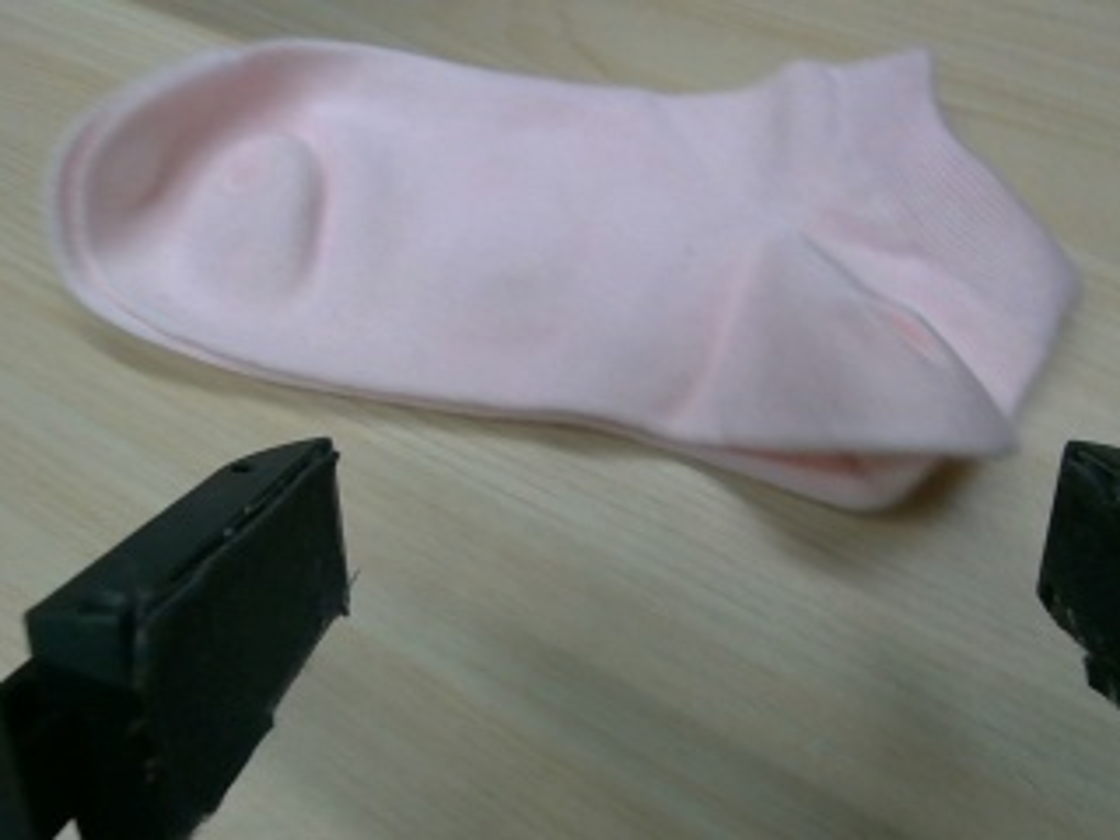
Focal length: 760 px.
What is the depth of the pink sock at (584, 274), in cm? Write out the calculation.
Physical size ≈ 20.8 cm
Edge pixels: (59, 265), (1071, 283)
Size in pixels = √((1071 − 59)² + (283 − 265)²) = 1012 px
Distance = focal length × physical size ÷ size in pixels = 760 × 20.8 ÷ 1012 = 15.6 cm
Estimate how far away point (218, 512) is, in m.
0.069
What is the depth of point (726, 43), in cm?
18.2
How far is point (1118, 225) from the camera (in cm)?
15.3
